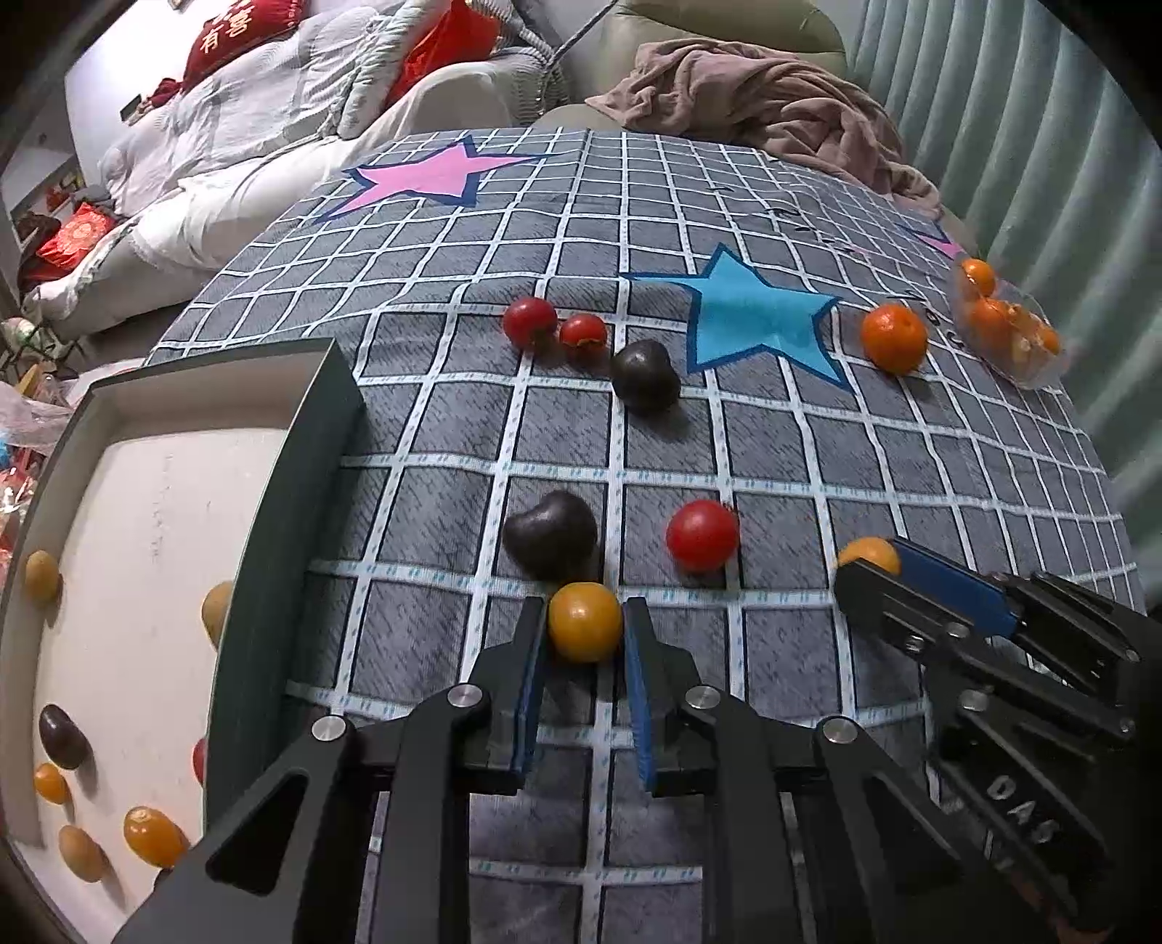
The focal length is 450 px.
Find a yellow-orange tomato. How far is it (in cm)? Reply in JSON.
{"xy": [585, 621], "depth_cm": 10.9}
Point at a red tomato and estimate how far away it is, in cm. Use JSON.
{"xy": [703, 534], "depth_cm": 12.6}
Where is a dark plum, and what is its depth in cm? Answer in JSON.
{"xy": [553, 538], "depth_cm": 12.2}
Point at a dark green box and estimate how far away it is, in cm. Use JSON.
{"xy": [291, 494], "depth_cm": 11.9}
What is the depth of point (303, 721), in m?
0.104
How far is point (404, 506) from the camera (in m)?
0.143
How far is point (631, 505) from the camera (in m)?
0.148
